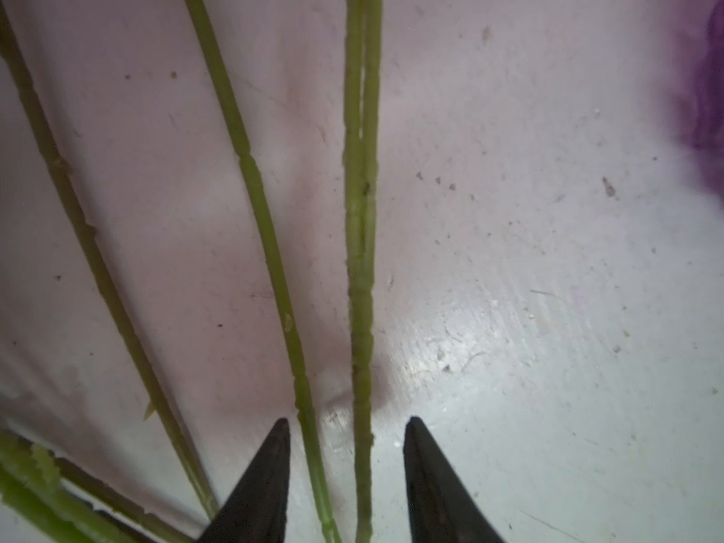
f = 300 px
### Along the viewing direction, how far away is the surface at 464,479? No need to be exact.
12 cm.

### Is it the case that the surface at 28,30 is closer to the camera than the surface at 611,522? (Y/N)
Y.

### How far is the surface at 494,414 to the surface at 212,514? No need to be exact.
11 cm.

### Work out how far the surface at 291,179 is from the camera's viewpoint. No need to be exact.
9 cm.

